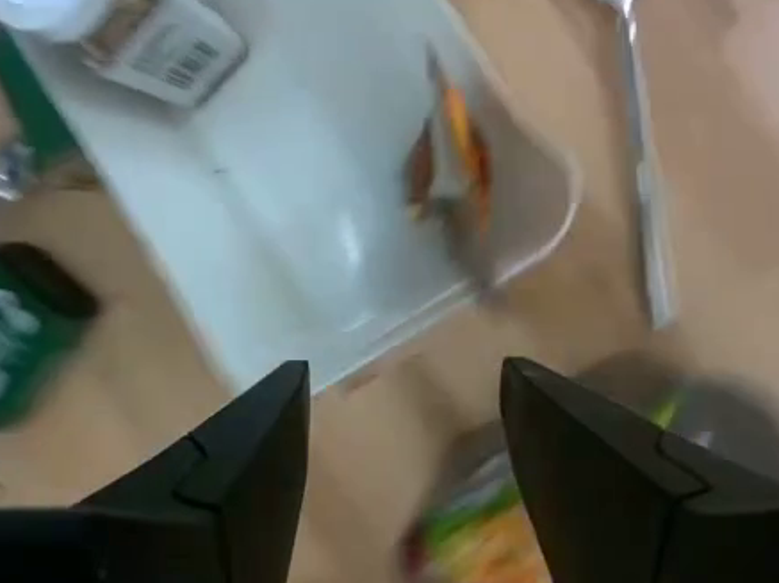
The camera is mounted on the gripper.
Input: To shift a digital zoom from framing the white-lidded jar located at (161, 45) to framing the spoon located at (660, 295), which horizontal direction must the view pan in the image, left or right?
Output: right
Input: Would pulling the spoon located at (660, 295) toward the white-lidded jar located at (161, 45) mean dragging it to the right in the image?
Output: no
